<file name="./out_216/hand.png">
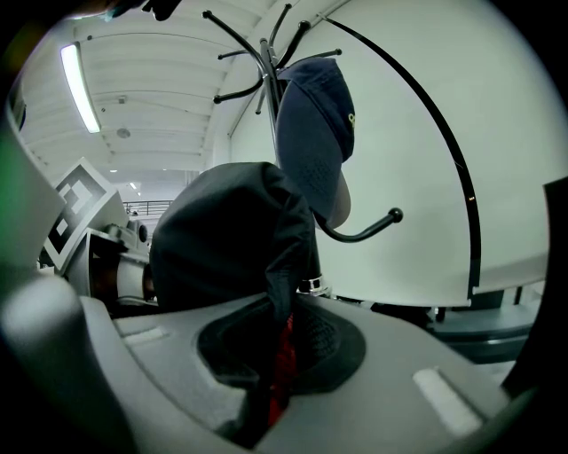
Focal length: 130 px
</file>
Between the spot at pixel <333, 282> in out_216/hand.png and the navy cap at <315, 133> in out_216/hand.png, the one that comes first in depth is the navy cap at <315, 133> in out_216/hand.png.
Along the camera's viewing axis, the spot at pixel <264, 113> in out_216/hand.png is 93.3 centimeters out.
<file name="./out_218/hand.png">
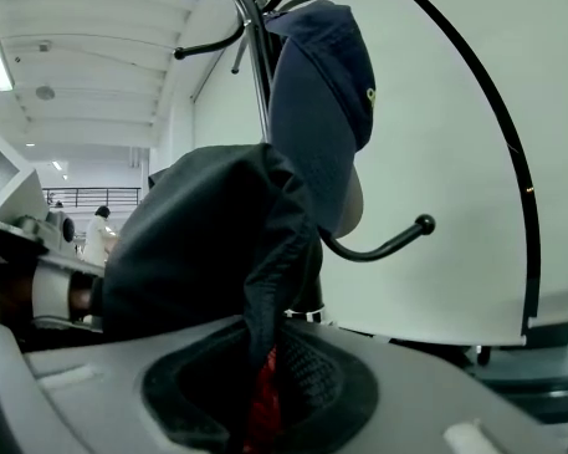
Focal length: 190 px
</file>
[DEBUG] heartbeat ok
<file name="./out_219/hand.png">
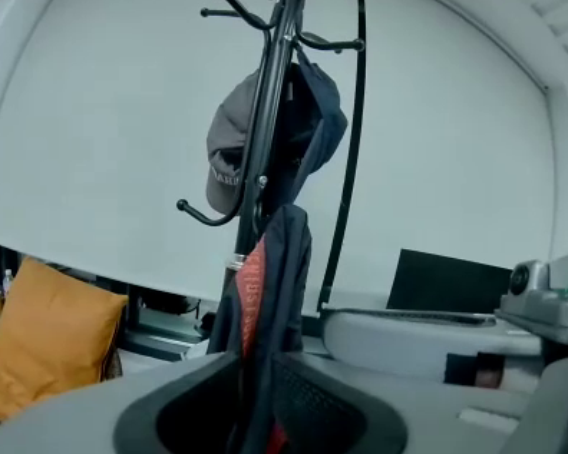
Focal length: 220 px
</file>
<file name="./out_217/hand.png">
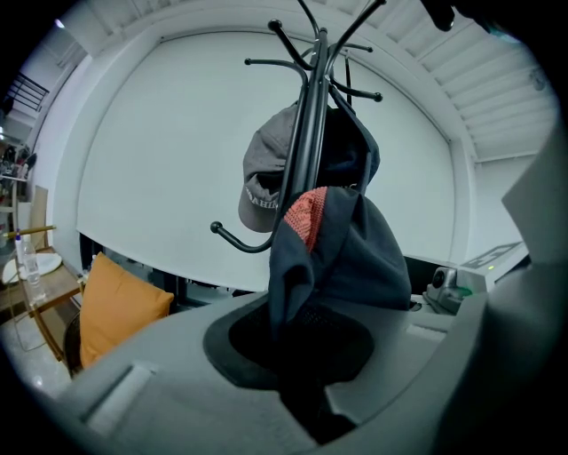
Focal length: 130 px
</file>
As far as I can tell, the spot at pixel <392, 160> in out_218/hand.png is 42.9 centimeters from the camera.
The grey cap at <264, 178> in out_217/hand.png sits 20.6 centimeters from the camera.
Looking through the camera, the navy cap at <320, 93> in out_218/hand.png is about 10.4 centimeters away.
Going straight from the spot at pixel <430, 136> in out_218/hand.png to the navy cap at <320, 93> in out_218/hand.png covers 42.5 centimeters.
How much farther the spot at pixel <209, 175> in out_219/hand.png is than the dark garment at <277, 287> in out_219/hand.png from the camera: 24.5 centimeters.
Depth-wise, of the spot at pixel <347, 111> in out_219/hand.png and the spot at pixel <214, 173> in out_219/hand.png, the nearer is the spot at pixel <214, 173> in out_219/hand.png.
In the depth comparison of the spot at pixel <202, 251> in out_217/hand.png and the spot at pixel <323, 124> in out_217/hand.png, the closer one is the spot at pixel <323, 124> in out_217/hand.png.
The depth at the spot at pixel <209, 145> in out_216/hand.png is 185.2 centimeters.
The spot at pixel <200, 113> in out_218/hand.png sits 141.2 centimeters from the camera.
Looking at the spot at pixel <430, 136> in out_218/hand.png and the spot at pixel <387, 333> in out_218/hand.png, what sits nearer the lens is the spot at pixel <430, 136> in out_218/hand.png.
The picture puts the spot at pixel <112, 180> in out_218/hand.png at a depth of 449.6 centimeters.
